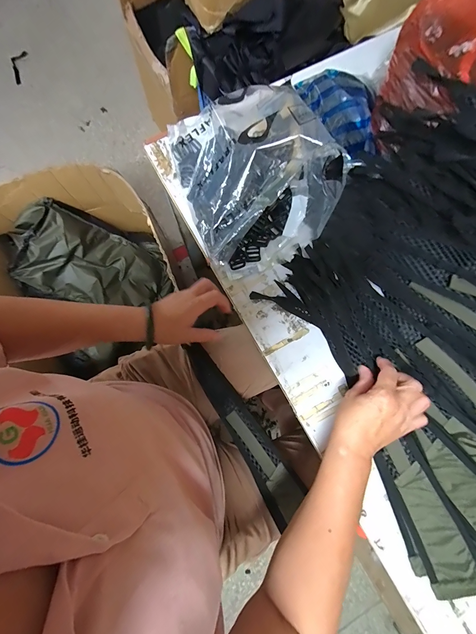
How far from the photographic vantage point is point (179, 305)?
0.41m

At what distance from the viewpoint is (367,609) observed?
3.365 feet

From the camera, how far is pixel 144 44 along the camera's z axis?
95.6 cm

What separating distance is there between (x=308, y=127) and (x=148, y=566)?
23.57 inches

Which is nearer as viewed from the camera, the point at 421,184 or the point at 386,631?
the point at 421,184

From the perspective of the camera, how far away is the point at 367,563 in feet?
2.98

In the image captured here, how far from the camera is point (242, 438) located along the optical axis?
1.658ft

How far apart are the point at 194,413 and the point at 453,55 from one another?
66.6cm

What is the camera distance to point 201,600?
22.3 cm

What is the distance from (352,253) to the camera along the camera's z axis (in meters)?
0.46

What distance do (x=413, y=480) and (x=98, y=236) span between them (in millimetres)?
1056

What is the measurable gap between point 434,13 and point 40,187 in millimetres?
933

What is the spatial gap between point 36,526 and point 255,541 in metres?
0.44

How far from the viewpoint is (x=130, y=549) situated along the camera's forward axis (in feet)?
0.68

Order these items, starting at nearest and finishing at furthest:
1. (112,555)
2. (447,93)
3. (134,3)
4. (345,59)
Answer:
(112,555) < (447,93) < (345,59) < (134,3)

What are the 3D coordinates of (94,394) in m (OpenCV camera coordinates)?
(-0.135, 0.073, 0.269)

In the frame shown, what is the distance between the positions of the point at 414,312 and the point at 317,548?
0.36 metres

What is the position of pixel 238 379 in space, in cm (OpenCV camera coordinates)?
(0.1, 11.6, 53.0)

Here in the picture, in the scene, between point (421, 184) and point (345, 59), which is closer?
point (421, 184)

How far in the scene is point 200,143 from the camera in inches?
19.86

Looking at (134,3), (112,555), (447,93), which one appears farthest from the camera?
(134,3)

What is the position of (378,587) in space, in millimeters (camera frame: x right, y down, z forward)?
(442, 851, 900)
